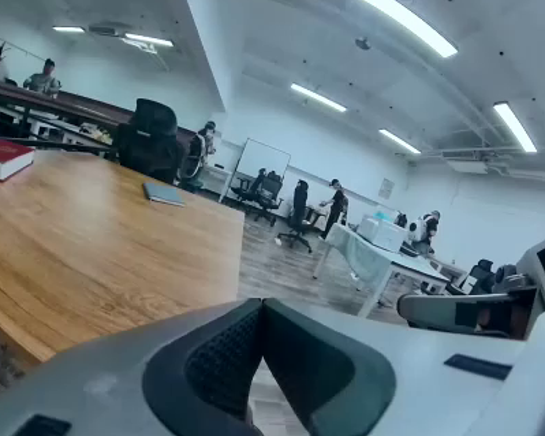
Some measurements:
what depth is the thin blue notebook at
0.74 m
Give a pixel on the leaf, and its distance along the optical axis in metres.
Not in the image
